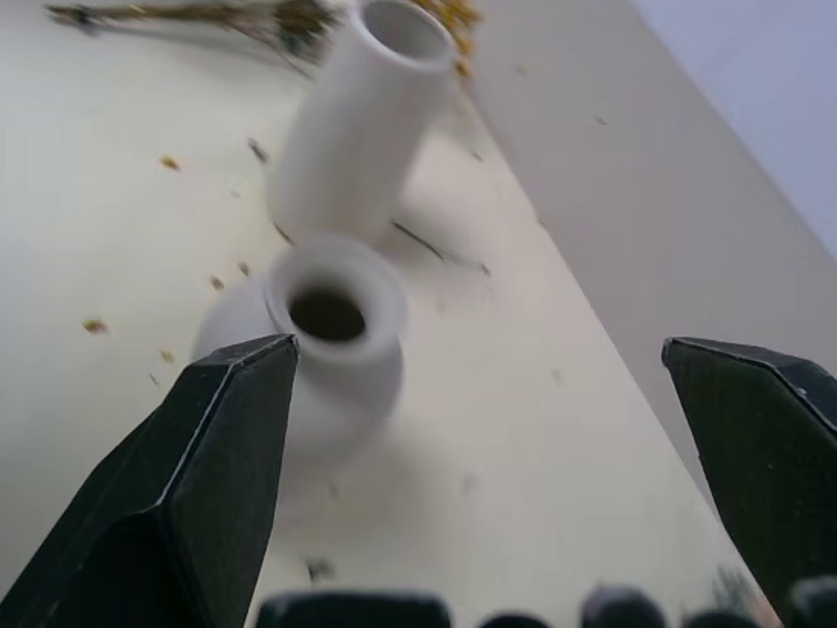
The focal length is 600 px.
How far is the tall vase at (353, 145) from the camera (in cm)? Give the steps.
Real span ≈ 13.4 cm
Edges: (314, 231), (418, 7)
Apparent span = sqrt((418 - 314)^2 + (231 - 7)^2) = 247 px
Depth = focal length * real span / apparent span = 600 * 13.4 / 247 = 32.6 cm
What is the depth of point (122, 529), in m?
0.057
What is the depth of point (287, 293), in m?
0.199
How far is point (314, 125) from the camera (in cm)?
31.4
